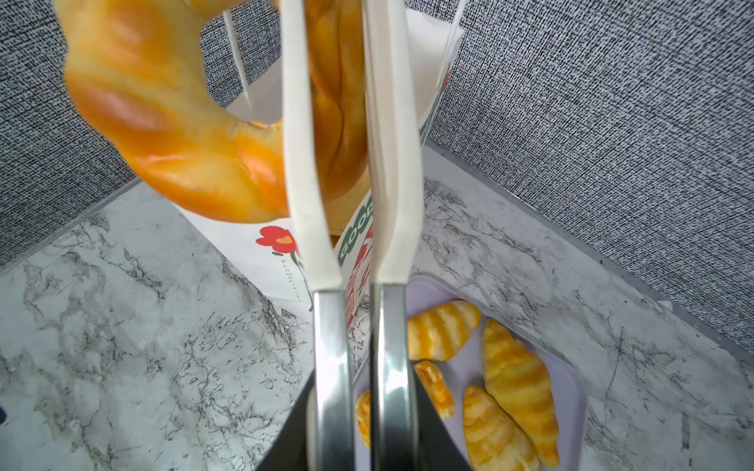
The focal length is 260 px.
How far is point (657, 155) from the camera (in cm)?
34.1
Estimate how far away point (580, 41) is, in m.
0.32
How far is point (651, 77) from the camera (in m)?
0.30
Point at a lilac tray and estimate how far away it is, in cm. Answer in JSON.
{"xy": [428, 293], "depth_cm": 38.7}
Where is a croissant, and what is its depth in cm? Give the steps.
Position in the image: (517, 375)
Opposite edges: (502, 408), (548, 373)
Span in pixels = √((548 − 502)² + (408 − 373)²) = 58 px
Physical span ≈ 6.8 cm
Depth = focal length × physical span / span in pixels = 260 × 6.8 / 58 = 30.5 cm
